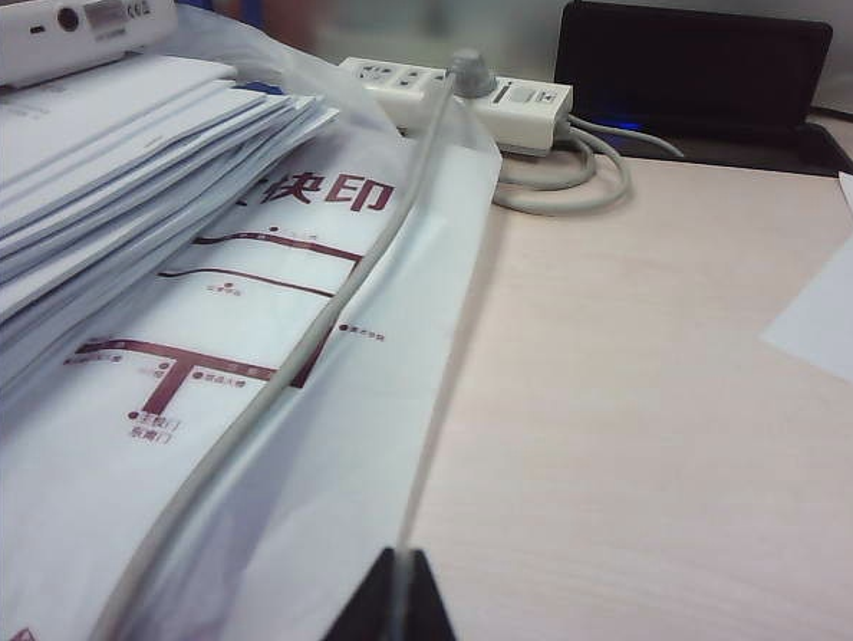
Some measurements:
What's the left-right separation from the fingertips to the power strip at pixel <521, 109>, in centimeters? That's 5cm to the right.
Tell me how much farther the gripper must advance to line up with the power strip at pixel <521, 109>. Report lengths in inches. About 17in.
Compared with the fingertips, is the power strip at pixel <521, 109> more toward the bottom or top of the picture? The power strip at pixel <521, 109> is nearer the top of the picture than the fingertips.
